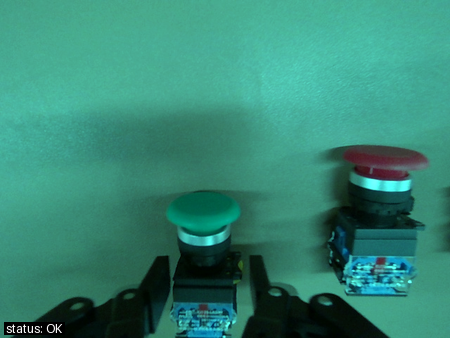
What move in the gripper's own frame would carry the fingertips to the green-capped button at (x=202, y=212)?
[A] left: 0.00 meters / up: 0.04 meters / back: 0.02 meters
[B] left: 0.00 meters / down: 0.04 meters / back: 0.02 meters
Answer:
A
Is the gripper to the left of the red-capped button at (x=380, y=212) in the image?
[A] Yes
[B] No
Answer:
A
